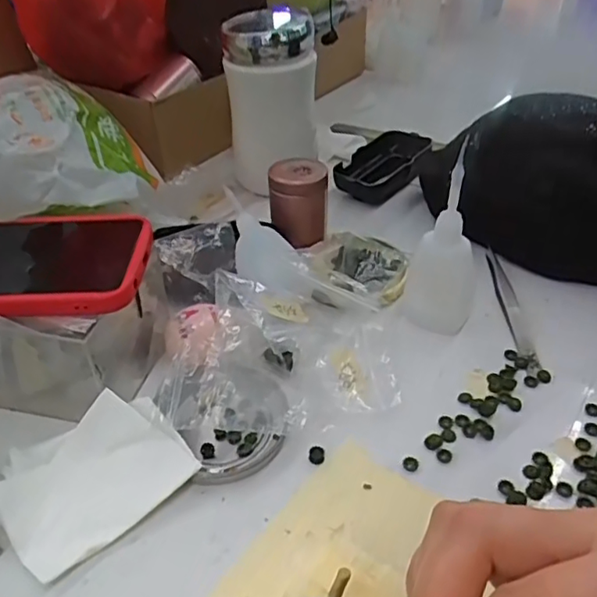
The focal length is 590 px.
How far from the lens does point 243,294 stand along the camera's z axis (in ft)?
1.115

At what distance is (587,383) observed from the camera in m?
0.351

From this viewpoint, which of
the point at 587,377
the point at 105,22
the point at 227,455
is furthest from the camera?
the point at 105,22

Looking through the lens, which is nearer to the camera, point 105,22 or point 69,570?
point 69,570

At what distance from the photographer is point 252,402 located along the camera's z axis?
34.4 centimetres

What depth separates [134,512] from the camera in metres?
0.287

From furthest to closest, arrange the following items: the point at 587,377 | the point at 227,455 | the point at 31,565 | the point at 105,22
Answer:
1. the point at 105,22
2. the point at 587,377
3. the point at 227,455
4. the point at 31,565

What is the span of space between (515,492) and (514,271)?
0.194 metres

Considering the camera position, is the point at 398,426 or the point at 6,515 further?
the point at 398,426

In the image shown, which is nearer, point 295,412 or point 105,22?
point 295,412

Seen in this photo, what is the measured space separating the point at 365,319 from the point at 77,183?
0.219 meters

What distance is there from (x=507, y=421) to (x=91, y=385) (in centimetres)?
23.2

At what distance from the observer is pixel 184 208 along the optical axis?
51.6 cm

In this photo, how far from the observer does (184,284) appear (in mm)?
404

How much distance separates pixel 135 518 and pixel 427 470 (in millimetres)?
151

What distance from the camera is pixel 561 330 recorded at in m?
0.389

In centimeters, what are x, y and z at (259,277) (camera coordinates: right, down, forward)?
(-2.7, -1.5, 40.2)

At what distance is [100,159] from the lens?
1.385 feet

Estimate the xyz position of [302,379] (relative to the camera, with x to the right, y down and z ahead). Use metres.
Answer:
(0.002, 0.049, 0.356)

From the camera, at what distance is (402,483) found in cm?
30.4

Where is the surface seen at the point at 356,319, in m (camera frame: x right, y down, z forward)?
(0.039, 0.014, 0.396)

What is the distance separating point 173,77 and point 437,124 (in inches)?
22.69

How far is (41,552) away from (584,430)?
288 millimetres
